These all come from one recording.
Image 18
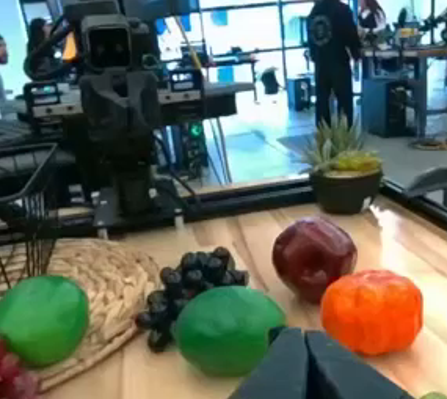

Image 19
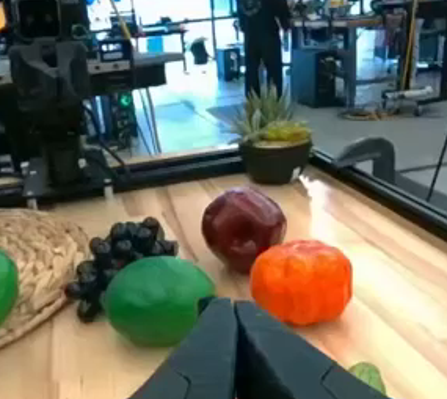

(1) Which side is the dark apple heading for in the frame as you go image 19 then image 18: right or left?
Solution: right
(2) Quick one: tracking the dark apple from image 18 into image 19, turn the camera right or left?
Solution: left
